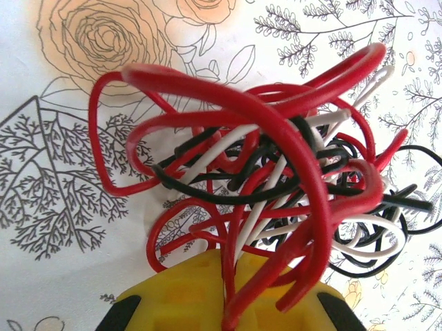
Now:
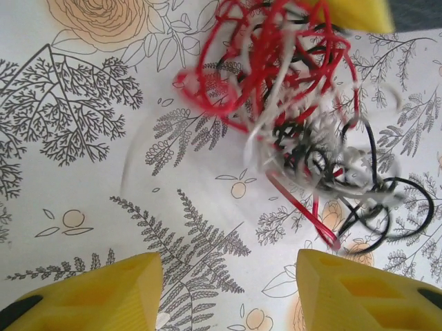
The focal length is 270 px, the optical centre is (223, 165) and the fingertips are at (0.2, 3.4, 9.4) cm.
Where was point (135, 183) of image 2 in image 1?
[135, 275]
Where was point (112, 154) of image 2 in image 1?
[109, 239]
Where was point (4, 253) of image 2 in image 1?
out of view
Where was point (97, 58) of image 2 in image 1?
[100, 115]
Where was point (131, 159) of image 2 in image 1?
[133, 245]
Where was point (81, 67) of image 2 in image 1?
[77, 128]
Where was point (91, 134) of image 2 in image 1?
[83, 216]
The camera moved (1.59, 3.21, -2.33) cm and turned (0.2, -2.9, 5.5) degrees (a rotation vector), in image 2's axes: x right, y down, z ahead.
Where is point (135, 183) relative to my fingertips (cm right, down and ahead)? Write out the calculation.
In image 1: (135, 275)
Lens distortion: small
With the camera's turn undone = (135, 275) rotated by (-0.2, 2.9, -5.5) degrees = (161, 282)
Shift in y = 282 - 183 = 99 px
Pixels from centre = 282 - 165 = 117 px
Depth = (focal length · move down - pixels from centre · move ahead) / shift = (270 · 3.21 - 117 · (-2.33)) / 99 = (866.7 - (-272.61)) / 99 = 1139.31 / 99 = 11.5 cm
Right of the camera = (x - centre x) · depth / focal length = (135 - 223) · 11.5 / 270 = -3.7 cm
Down from the camera = (y - centre y) · depth / focal length = (183 - 165) · 11.5 / 270 = 0.8 cm
Offset = (right, down, depth) - fingertips = (-3.7, 0.8, 11.5) - (0.2, 3.4, 9.4) = (-3.9, -2.6, 2.1) cm
Between the fingers? no
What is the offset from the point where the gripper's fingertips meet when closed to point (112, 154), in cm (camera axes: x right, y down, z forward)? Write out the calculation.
In image 1: (109, 239)
Lens distortion: small
With the camera's turn undone = (109, 239) rotated by (-0.2, 2.9, -5.5) degrees = (132, 248)
Shift in y = 248 - 154 = 94 px
Pixels from centre = 248 - 165 = 83 px
Depth = (focal length · move down - pixels from centre · move ahead) / shift = (270 · 3.21 - 83 · (-2.33)) / 94 = (866.7 - (-193.39)) / 94 = 1060.09 / 94 = 11.3 cm
Right of the camera = (x - centre x) · depth / focal length = (112 - 223) · 11.3 / 270 = -4.6 cm
Down from the camera = (y - centre y) · depth / focal length = (154 - 165) · 11.3 / 270 = -0.5 cm
Offset = (right, down, depth) - fingertips = (-4.6, -0.5, 11.3) - (0.2, 3.4, 9.4) = (-4.8, -3.9, 1.9) cm
Between the fingers? no
